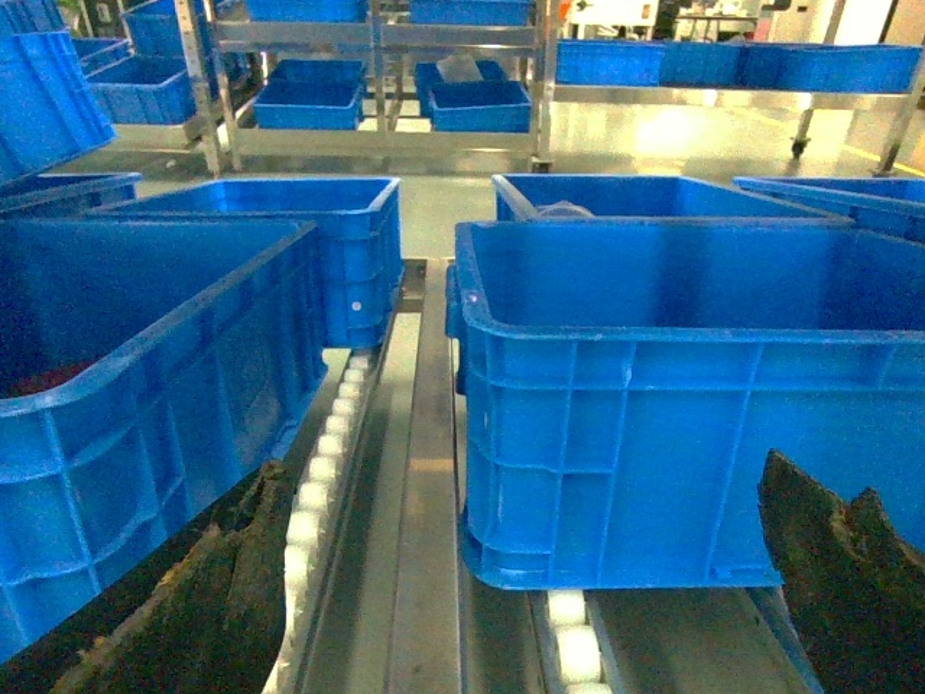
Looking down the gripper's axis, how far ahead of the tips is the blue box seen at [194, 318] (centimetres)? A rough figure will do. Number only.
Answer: 21
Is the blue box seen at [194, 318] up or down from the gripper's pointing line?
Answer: down
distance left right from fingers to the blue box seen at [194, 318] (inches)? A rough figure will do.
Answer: 6 left
